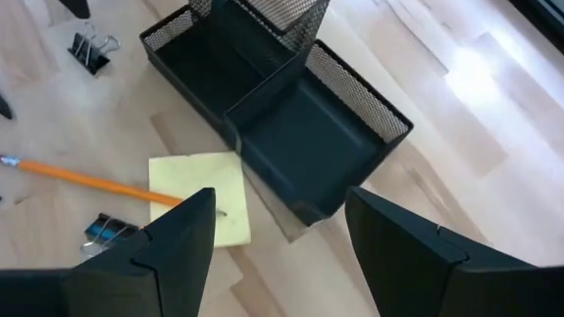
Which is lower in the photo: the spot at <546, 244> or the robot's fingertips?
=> The spot at <546, 244>.
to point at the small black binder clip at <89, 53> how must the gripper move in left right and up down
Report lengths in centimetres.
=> 16.4 cm left and 3.6 cm up.
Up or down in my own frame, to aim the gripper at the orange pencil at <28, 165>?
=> Down.
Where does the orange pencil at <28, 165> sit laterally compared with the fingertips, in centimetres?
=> 19.3 cm left.
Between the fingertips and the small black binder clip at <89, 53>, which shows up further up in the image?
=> The small black binder clip at <89, 53>.
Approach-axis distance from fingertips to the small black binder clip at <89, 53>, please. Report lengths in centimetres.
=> 20.5 cm.
